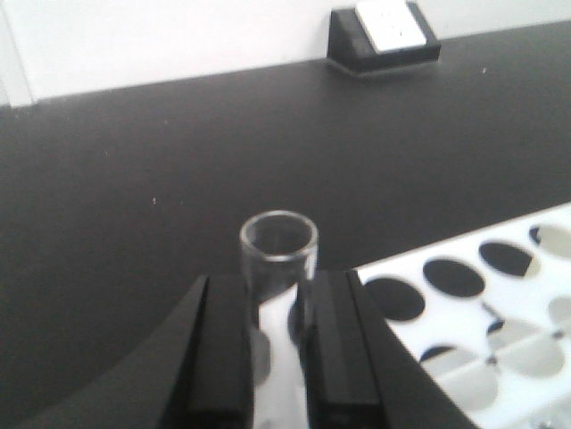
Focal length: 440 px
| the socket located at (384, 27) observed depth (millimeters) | 653 |
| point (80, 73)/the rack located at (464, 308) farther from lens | point (80, 73) |
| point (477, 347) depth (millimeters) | 146 |
